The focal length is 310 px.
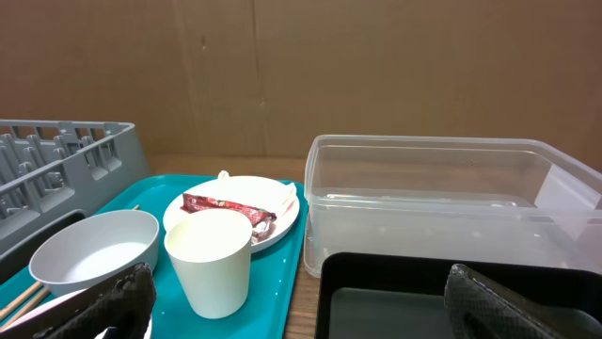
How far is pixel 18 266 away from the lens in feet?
1.118

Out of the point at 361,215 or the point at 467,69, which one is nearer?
the point at 361,215

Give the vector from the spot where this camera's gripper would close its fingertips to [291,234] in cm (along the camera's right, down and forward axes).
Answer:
(-0.9, 5.2, 31.0)

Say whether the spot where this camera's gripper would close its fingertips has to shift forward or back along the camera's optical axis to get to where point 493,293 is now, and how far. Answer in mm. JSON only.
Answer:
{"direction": "back", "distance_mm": 21}

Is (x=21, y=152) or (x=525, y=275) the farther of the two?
(x=21, y=152)

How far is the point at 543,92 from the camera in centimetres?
51.5

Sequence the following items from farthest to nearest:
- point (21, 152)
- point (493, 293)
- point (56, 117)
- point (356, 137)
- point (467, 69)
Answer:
point (56, 117)
point (21, 152)
point (467, 69)
point (356, 137)
point (493, 293)

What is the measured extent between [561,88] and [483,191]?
0.240 m

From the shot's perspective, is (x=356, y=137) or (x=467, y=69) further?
(x=467, y=69)

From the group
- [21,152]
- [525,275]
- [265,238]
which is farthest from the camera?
[21,152]

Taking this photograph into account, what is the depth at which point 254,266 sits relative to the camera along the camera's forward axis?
35.2 cm

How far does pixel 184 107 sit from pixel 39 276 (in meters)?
0.409

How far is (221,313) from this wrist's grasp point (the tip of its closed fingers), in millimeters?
229

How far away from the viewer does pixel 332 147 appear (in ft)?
1.449

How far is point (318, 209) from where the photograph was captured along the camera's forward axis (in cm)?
29.8

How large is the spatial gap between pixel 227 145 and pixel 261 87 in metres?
0.151

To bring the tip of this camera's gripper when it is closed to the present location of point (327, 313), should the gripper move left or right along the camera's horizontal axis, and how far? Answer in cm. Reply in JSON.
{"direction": "right", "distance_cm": 2.9}

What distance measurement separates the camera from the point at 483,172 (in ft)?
1.445

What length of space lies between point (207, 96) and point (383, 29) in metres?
0.351

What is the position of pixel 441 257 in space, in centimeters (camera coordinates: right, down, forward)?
(15.0, 9.3, 31.7)

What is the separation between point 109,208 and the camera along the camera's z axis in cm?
45.3

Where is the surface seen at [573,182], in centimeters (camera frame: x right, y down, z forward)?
(31.6, 1.6, 34.7)

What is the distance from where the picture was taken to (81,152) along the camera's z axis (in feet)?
1.395

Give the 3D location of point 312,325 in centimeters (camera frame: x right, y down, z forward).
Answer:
(1.4, 14.7, 28.5)

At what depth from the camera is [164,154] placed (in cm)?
67.9

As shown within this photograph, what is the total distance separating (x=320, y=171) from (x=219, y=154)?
29.5 cm

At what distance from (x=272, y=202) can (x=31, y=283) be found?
29.2 cm
